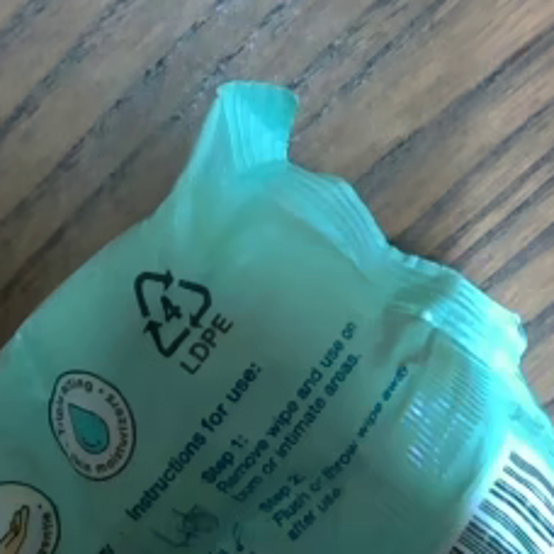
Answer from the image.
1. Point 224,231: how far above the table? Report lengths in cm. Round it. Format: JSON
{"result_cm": 2}
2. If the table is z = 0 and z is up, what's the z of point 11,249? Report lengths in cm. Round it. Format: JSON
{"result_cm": 0}
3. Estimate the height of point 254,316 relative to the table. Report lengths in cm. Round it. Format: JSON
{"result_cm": 2}
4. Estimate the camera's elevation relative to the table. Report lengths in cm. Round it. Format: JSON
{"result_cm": 11}
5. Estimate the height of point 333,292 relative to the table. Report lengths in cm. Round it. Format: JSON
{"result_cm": 2}
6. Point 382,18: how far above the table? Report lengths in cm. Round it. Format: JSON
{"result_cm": 0}
